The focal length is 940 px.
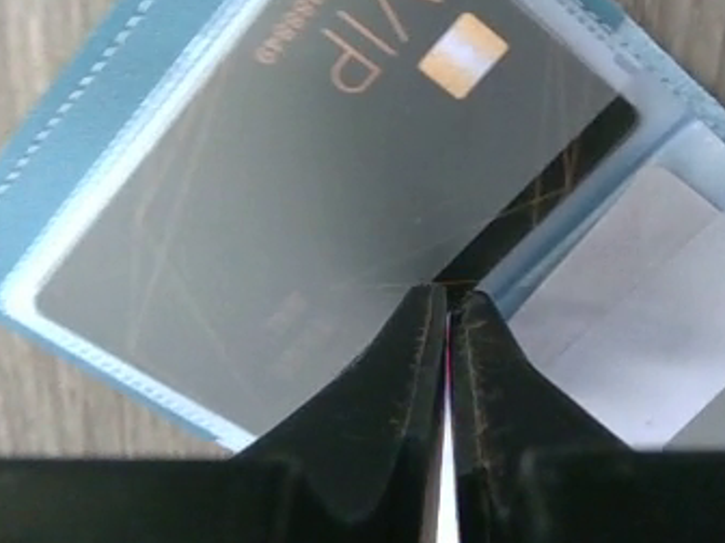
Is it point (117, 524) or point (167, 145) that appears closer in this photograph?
point (117, 524)

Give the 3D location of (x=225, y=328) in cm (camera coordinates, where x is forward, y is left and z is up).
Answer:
(15.6, 2.2, -0.9)

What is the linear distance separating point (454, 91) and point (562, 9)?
20 mm

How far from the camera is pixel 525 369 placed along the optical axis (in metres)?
0.105

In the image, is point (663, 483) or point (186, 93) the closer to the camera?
point (663, 483)

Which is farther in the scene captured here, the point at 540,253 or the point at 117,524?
the point at 540,253

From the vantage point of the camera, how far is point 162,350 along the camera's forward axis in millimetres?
158

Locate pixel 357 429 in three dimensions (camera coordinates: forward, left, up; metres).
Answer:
(0.089, 0.000, -0.015)

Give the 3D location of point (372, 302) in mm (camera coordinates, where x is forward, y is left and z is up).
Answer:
(152, -2, -5)

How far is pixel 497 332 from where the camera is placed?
11.9cm

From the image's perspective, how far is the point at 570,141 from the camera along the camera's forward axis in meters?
0.138

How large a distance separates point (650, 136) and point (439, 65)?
34 millimetres

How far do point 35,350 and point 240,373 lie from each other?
39 millimetres

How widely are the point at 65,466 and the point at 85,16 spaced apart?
12.0cm

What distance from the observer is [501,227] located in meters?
0.145

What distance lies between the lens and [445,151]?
0.457ft

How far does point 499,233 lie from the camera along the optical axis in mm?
145

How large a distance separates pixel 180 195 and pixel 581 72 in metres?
0.063

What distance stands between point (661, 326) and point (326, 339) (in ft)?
0.179

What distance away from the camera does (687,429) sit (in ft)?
0.509

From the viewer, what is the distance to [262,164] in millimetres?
142
